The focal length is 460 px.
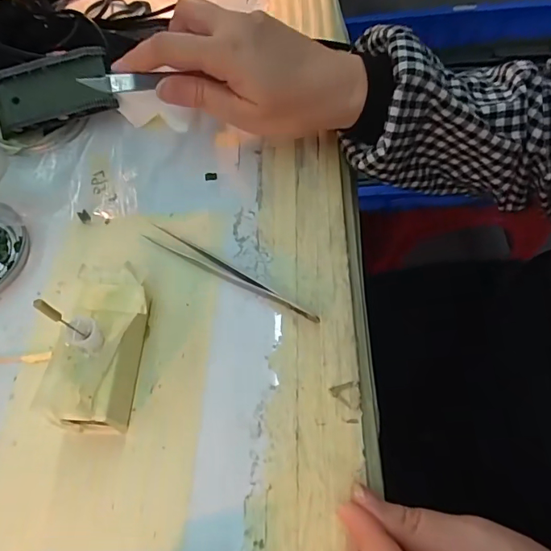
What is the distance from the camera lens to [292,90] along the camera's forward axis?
0.897 feet

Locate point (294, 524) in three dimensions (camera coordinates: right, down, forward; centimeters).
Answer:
(0.8, 11.8, 22.3)

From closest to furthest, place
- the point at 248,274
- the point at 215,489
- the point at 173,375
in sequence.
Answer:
the point at 215,489, the point at 173,375, the point at 248,274

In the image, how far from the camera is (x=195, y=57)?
27.1cm

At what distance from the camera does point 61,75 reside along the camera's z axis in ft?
1.064

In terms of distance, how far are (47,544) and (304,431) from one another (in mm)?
135

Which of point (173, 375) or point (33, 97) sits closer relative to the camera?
point (173, 375)

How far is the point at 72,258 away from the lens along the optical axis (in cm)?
28.5

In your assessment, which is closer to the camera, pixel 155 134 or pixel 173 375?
pixel 173 375

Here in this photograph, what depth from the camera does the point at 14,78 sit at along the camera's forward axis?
0.323 metres

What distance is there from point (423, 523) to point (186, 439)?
11.8 centimetres

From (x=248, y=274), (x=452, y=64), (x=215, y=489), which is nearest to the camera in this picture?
(x=215, y=489)

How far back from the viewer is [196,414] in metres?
0.247

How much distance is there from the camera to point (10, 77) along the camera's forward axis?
322mm

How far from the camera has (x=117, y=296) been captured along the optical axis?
0.796ft

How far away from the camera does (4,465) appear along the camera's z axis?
0.782 feet

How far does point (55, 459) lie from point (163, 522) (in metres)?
0.066

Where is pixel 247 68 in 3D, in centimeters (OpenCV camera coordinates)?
(-1.7, -12.5, 26.8)

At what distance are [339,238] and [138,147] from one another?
165 mm

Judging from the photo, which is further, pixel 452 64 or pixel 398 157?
pixel 452 64

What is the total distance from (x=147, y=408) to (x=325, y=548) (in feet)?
0.367

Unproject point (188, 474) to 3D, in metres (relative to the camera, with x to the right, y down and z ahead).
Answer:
(-0.045, 0.100, 0.234)

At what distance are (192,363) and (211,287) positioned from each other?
0.157 ft
